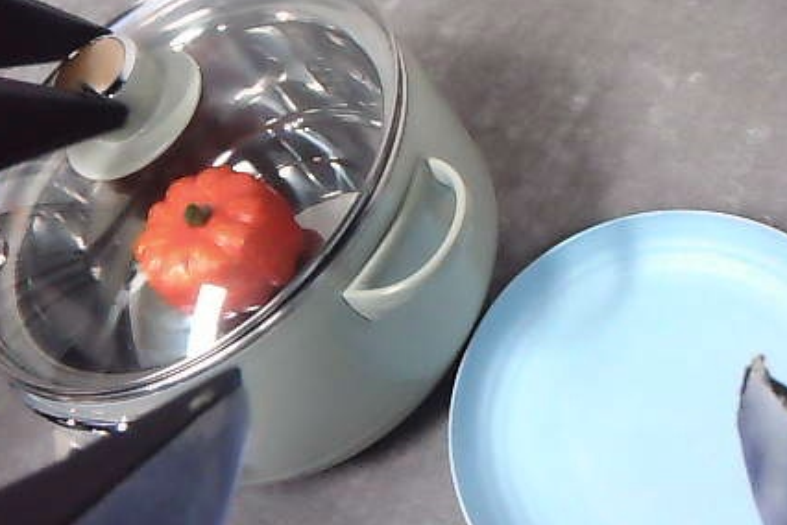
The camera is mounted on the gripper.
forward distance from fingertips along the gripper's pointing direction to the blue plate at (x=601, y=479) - 8 inches
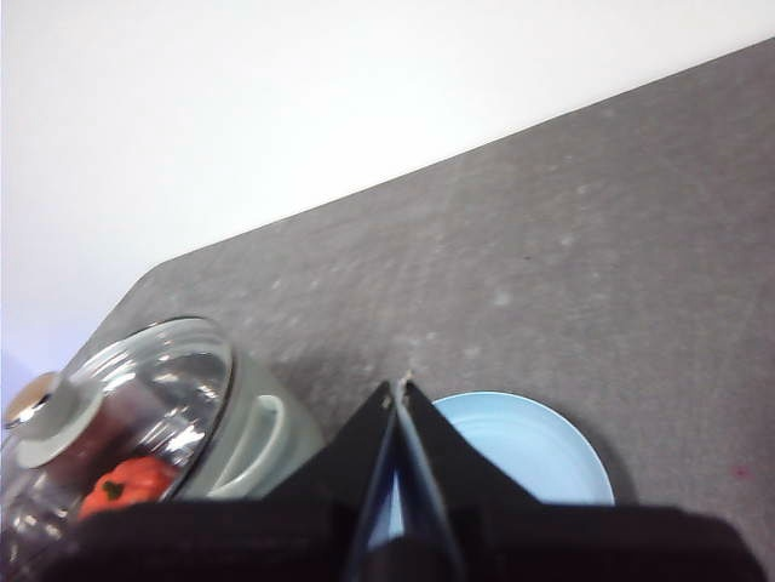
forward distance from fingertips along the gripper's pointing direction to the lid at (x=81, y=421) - 7 inches
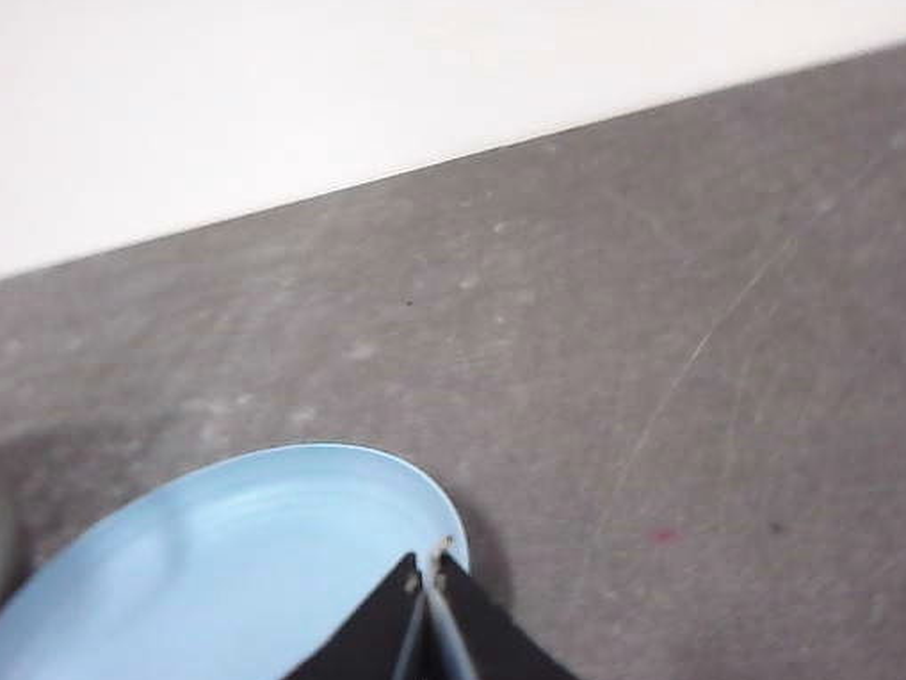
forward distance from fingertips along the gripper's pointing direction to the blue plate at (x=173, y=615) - 7 inches
